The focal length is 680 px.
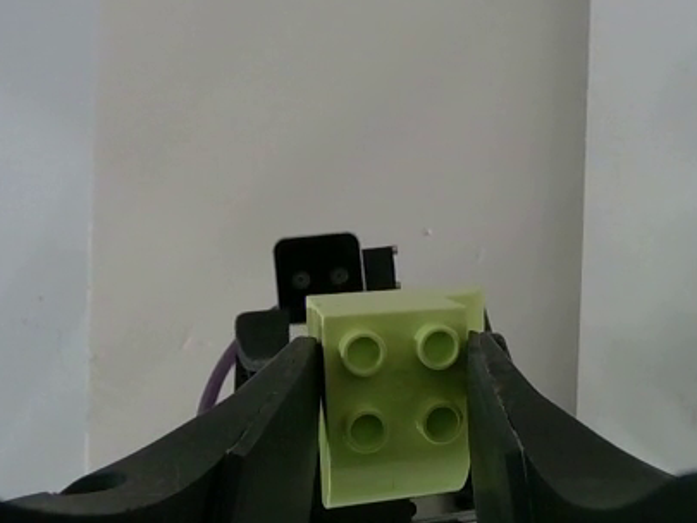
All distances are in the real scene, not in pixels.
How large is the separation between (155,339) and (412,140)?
37.3 cm

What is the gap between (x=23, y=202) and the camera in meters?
0.806

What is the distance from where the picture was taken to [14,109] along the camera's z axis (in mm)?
803

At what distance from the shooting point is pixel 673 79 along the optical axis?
0.472m

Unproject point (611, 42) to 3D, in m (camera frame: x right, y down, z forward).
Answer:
(0.248, -0.208, 0.617)

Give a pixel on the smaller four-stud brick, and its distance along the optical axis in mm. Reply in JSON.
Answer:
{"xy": [394, 393], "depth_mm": 149}

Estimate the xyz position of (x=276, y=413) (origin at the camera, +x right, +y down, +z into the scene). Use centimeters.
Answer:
(-1.0, 2.2, 10.0)

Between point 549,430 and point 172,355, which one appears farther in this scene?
point 172,355

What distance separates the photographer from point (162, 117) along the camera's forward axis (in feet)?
2.607

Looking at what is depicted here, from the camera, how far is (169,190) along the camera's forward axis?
2.618ft

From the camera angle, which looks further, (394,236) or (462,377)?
(394,236)

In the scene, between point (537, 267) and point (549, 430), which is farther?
point (537, 267)

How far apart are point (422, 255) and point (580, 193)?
198mm

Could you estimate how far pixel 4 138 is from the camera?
2.641ft

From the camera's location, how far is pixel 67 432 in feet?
2.674

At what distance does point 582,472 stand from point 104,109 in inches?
31.84

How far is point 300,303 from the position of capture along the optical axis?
32.9 centimetres

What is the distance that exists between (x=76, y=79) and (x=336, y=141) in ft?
0.983
